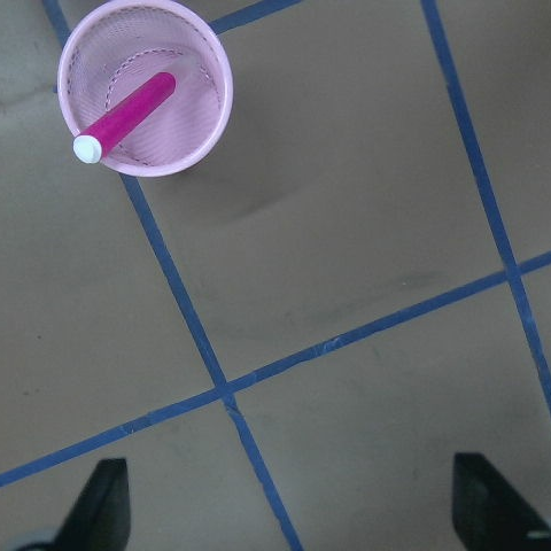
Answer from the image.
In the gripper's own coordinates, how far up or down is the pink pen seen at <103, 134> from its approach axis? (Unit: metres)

0.116 metres up

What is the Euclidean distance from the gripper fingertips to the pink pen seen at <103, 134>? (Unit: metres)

0.191 metres

